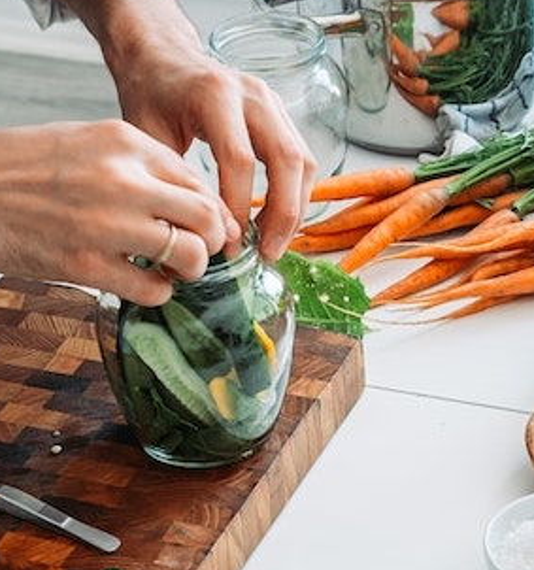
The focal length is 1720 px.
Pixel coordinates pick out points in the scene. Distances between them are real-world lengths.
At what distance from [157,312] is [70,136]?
0.17 m

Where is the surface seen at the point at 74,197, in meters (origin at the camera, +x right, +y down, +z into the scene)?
(-0.12, -0.06, 1.11)

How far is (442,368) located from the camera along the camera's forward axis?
1479mm

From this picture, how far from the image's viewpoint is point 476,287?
5.08 feet

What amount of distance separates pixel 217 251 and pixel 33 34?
10.1 ft

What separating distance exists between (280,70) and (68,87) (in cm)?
243

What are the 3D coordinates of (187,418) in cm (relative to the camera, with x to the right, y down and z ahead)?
(-6, 10, 126)

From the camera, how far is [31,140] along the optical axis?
1.12 m

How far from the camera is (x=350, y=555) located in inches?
49.9

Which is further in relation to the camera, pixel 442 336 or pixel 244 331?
pixel 442 336

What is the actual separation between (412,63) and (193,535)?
642 millimetres

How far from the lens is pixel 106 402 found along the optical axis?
140cm

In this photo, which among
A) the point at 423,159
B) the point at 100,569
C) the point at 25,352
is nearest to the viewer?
the point at 100,569

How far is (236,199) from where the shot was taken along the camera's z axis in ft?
4.15

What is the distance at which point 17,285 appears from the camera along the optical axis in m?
1.55

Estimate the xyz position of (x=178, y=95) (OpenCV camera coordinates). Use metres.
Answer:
(-0.07, -0.15, 1.34)

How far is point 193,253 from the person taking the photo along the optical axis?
1.13 m

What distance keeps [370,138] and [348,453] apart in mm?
521

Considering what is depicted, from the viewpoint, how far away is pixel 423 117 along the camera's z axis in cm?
177

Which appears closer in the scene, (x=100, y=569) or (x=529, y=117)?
(x=100, y=569)

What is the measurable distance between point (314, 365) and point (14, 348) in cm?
26

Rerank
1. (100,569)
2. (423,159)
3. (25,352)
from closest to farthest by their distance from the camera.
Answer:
1. (100,569)
2. (25,352)
3. (423,159)

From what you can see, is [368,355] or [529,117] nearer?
[368,355]
